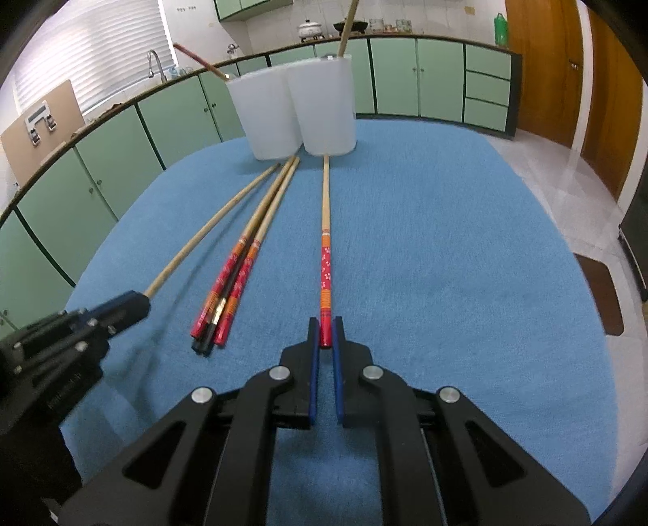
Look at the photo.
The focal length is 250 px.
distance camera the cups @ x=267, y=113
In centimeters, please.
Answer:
25.5
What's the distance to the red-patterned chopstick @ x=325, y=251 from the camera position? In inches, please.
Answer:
6.7
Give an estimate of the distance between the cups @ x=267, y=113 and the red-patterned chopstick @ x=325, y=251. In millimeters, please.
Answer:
205
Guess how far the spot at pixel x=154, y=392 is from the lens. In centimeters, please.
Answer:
12.4
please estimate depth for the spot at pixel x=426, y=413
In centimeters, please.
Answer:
6.1
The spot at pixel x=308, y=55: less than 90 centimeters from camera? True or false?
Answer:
false
